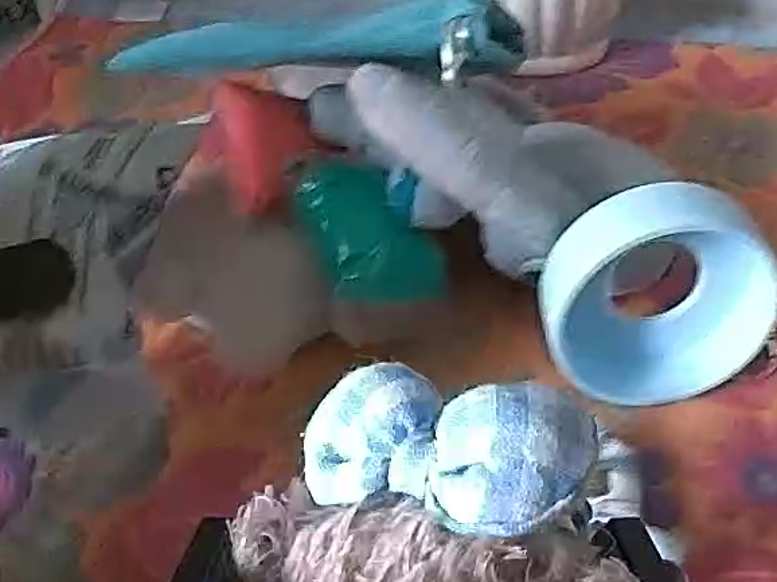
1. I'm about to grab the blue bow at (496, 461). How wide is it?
0.015 metres
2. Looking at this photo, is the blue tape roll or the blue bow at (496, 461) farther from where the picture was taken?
the blue tape roll
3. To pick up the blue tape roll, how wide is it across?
0.066 metres
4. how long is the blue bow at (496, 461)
0.037 metres
